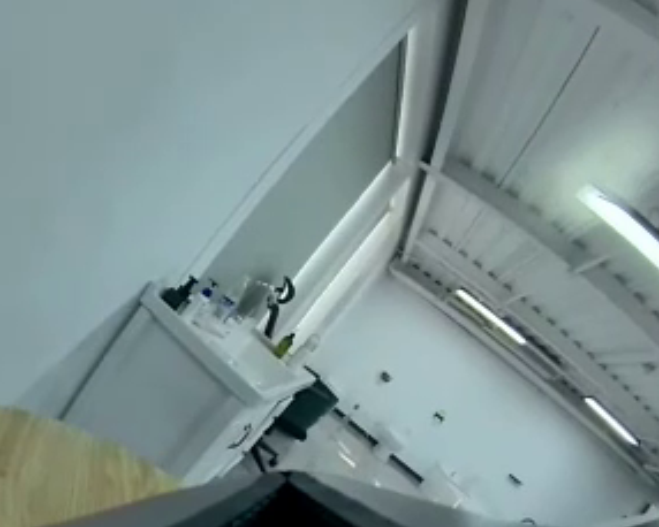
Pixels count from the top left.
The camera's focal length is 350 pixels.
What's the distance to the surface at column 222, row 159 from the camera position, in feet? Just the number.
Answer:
3.0
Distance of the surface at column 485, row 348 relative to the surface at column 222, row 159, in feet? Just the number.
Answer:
15.1
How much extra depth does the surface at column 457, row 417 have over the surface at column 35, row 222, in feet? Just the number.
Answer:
12.6
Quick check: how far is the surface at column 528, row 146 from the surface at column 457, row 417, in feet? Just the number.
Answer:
11.9
